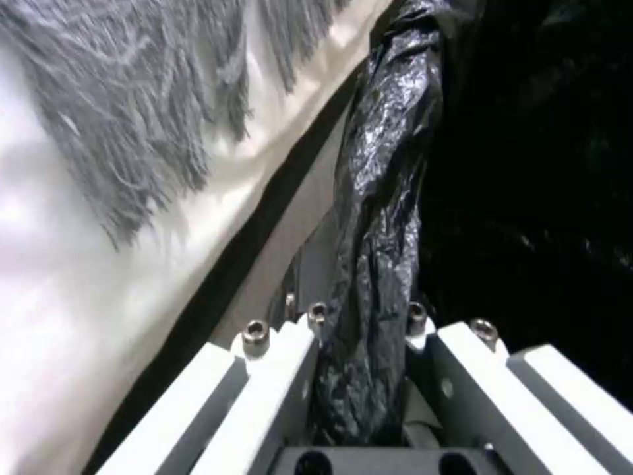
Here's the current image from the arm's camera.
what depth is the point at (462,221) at 0.210 m
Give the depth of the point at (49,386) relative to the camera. 0.179 m
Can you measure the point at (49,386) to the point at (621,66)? 0.321 m
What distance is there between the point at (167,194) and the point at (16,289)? 0.089 m
